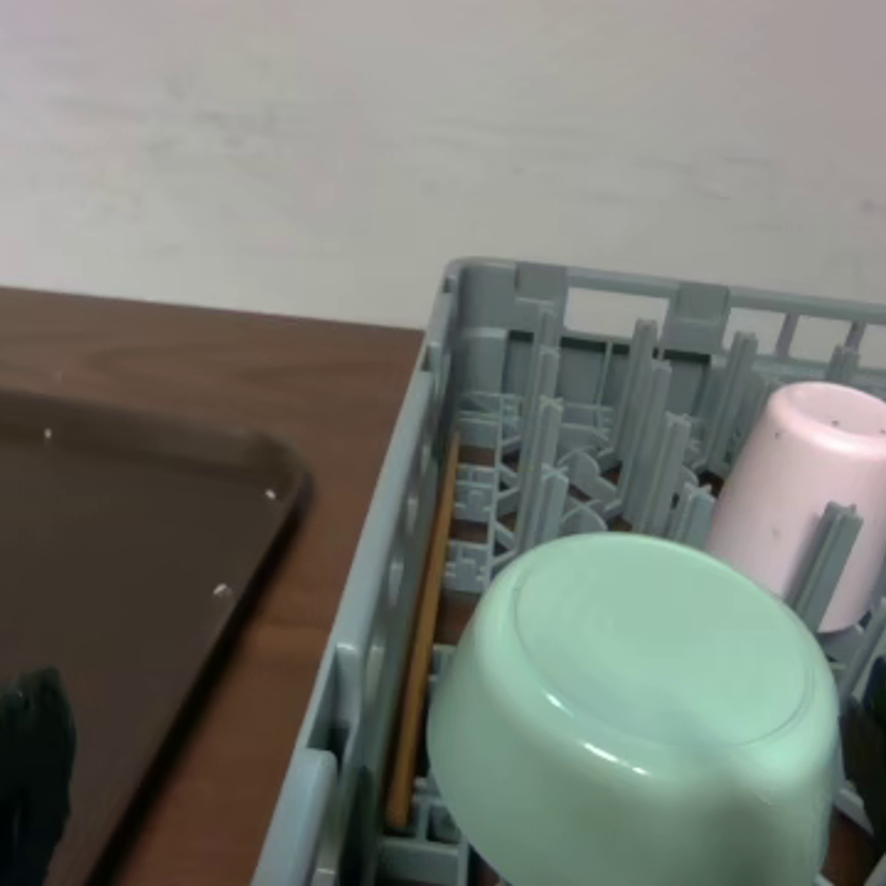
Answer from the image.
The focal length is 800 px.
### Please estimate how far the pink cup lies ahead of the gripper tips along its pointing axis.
8 inches

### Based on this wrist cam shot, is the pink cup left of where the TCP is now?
no

